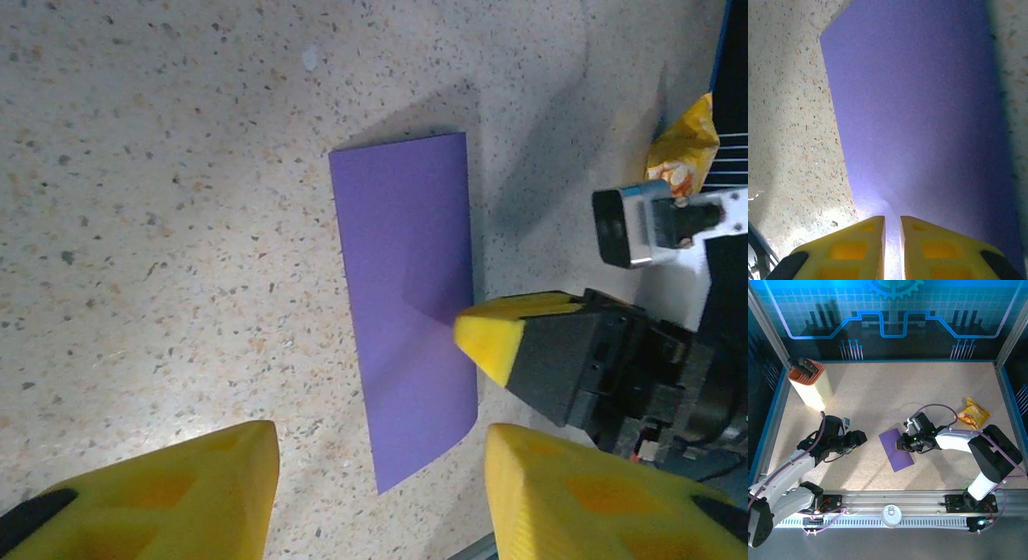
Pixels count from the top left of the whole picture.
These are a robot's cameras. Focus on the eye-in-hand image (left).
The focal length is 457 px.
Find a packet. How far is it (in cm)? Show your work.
Location: (685, 146)
Edge pixels: (664, 130), (714, 155)
Apparent size = √((714 − 664)² + (155 − 130)²) = 56 px
Physical size ≈ 5.5 cm
Depth = focal length × physical size ÷ apparent size = 457 × 5.5 ÷ 56 = 44.9 cm
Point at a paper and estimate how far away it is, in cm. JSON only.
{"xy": [409, 304], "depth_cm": 25.2}
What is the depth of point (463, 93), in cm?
25.6
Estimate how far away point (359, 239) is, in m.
0.219
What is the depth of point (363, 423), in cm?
24.1
